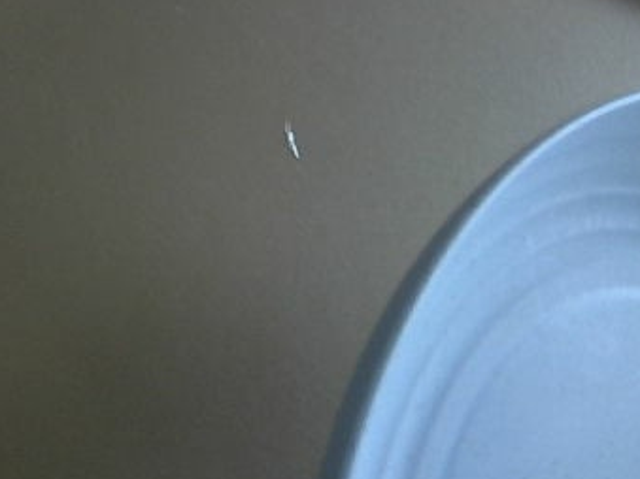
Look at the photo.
Operator: Say the depth of the point at (614, 217). I need it in centimetres.
Robot: 20.6 cm.
Operator: depth from camera for the point at (195, 344)
I need it in centimetres.
Robot: 24.8 cm.
Operator: Order the point at (84, 378) and the point at (333, 415) by distance to the camera: which is closest?
Robot: The point at (84, 378).
Operator: distance from camera to the point at (93, 246) (centimetres)?
Robot: 23.3 cm.
Operator: Quick one: depth of the point at (176, 319) (centimetres)?
Robot: 24.6 cm.
Operator: Tell me the distance from the viewpoint to the point at (214, 87). I need it in centimetres.
Robot: 25.1 cm.
Operator: In three-dimensional space, how far apart are the point at (195, 344) and the point at (93, 246) (centimetres)?
Robot: 4.1 cm.
